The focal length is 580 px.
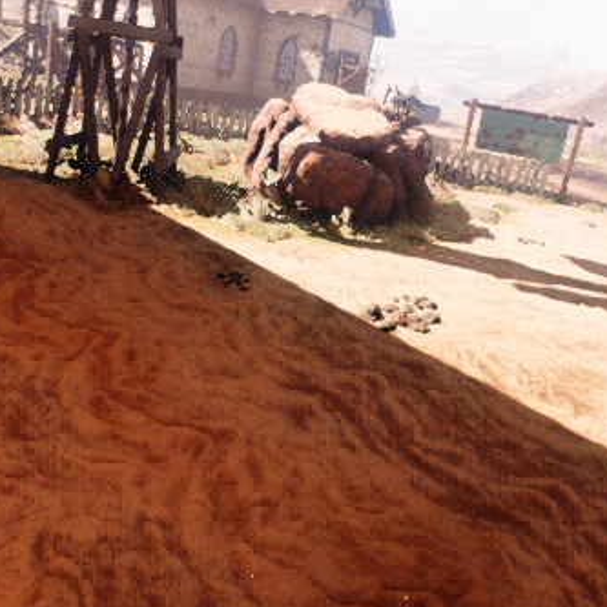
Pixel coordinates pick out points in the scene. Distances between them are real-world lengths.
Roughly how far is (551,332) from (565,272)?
119 inches

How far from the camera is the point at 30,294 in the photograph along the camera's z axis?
190 inches

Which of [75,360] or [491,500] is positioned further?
[75,360]

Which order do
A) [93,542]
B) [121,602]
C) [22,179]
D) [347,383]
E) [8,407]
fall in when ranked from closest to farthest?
[121,602]
[93,542]
[8,407]
[347,383]
[22,179]

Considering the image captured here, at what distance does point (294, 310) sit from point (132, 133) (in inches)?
173

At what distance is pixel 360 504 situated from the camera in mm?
3254

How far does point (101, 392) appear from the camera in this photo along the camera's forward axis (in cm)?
371

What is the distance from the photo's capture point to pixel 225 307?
5.28 metres

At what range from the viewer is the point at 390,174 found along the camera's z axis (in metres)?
9.28

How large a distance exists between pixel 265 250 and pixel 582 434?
398 cm

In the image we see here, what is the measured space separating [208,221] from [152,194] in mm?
1231

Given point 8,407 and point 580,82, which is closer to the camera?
point 8,407

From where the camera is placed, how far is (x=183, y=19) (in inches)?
892

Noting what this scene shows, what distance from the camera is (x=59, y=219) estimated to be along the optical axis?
6.34 meters

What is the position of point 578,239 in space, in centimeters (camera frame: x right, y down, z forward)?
(533, -132, 1147)

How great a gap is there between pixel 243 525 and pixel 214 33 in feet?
83.0

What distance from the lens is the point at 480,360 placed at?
524 cm

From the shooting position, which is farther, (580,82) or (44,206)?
(580,82)

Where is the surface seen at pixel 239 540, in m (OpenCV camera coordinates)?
(-0.30, 1.06, 2.88)

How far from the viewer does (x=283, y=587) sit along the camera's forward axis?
266 cm

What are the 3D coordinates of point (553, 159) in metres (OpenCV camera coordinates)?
(7.05, -4.16, 16.34)

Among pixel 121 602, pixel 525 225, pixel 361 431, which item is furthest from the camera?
pixel 525 225

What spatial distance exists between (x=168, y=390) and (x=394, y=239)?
213 inches
